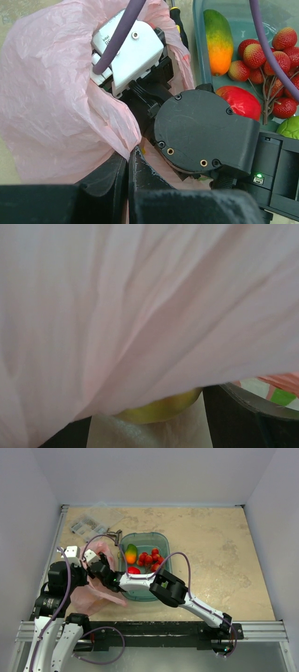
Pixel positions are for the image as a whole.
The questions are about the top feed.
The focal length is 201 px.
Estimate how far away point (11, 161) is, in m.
0.303
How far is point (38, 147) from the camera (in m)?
0.163
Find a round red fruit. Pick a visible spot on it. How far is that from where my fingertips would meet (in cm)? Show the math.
Where the fingertips would meet: at (130, 146), depth ≈ 14.8 cm
Round red fruit: at (243, 100), depth ≈ 29.1 cm
Forward = object depth − fingertip depth = 29.1 − 14.8 = 14.3 cm
Right of the fingertips ≈ 15.8 cm
Down from the fingertips ≈ -4.4 cm
Distance = √(forward² + right² + down²) = √(14.3² + 15.8² + (-4.4)²) = 21.8 cm
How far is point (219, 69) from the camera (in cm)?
33.0
